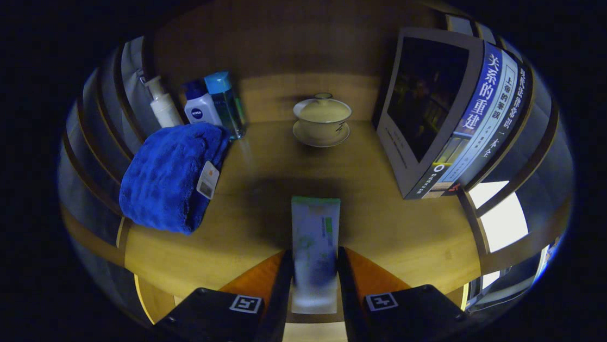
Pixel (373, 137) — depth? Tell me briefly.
Roughly 300 mm.

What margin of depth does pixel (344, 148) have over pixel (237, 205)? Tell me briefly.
It's 67 mm deeper.

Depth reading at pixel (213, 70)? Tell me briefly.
239 mm from the camera.

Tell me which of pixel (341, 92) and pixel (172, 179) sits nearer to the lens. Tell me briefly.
Pixel (172, 179) is in front.

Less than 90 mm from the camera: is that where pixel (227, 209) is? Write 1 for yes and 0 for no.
0

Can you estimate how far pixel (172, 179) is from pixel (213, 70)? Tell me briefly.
roughly 226 mm

